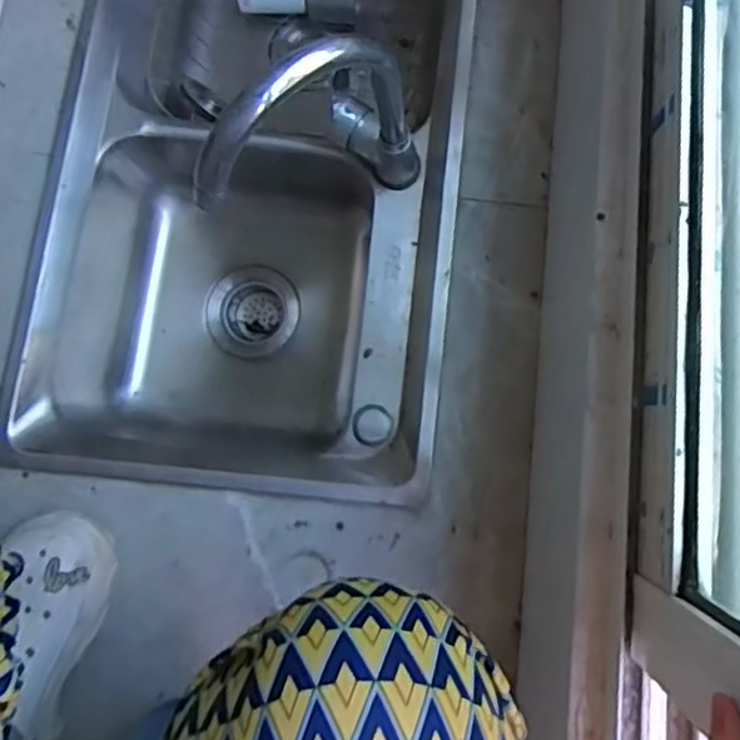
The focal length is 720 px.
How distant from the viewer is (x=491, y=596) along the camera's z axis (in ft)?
2.253

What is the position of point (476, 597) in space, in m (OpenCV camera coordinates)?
(0.100, 0.204, 0.689)

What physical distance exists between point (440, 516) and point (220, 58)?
0.628 meters

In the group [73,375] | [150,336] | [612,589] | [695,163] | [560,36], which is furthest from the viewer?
[150,336]

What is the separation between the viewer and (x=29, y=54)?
2.478 ft

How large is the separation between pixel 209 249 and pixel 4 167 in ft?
0.786

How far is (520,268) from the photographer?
2.290 feet

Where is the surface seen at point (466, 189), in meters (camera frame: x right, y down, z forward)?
(0.098, -0.182, 0.704)

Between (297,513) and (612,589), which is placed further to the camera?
(297,513)

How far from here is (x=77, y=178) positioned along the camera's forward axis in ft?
2.394

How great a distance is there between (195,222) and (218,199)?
40.3cm

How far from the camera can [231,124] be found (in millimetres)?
457

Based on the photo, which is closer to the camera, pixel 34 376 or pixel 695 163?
pixel 695 163

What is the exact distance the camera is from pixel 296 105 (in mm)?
851

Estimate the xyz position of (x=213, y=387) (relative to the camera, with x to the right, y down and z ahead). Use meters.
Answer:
(-0.187, 0.017, 0.909)

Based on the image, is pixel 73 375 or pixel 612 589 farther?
pixel 73 375

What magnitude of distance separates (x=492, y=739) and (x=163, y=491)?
1.520ft

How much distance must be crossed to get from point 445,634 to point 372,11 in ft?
2.793

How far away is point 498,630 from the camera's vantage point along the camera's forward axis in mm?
682

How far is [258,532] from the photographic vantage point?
2.295 feet

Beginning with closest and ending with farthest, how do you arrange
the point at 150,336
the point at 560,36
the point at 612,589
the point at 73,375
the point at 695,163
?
the point at 695,163 → the point at 612,589 → the point at 560,36 → the point at 73,375 → the point at 150,336

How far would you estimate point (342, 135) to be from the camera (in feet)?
2.216

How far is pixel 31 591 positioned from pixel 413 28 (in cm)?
76.4
